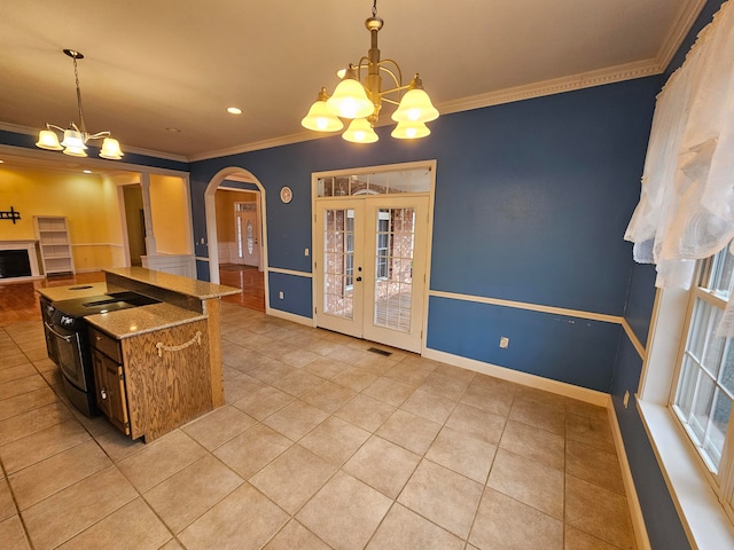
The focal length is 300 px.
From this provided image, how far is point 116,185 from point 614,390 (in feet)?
33.5

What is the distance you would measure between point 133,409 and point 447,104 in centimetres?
366

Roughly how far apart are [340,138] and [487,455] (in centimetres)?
367

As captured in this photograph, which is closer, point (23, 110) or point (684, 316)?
point (684, 316)

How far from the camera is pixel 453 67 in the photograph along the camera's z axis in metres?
2.36

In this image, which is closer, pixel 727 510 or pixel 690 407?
pixel 727 510

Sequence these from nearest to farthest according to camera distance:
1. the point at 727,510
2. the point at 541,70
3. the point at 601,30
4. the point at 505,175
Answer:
the point at 727,510, the point at 601,30, the point at 541,70, the point at 505,175

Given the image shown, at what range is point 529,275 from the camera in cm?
286

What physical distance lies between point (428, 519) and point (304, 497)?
2.26ft

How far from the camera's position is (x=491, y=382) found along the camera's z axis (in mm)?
3023

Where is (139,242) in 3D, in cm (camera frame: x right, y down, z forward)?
(-674, -97, 894)

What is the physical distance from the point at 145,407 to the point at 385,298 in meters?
2.58

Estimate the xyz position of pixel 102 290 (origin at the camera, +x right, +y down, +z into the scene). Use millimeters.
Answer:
(-2745, 161, 3135)

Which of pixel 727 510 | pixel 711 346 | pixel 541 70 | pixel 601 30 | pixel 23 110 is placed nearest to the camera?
pixel 727 510

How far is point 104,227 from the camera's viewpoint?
842cm

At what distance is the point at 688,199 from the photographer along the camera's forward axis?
102cm

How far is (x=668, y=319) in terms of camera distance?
5.51ft

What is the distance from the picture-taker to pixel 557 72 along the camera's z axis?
2408mm

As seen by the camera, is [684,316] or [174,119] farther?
[174,119]

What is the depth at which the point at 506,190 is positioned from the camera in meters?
2.87

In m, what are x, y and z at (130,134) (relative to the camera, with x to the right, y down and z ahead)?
(-3.46, -2.05, 4.41)

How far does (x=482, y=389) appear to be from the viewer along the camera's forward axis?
9.50 feet

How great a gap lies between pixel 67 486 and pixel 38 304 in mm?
5379
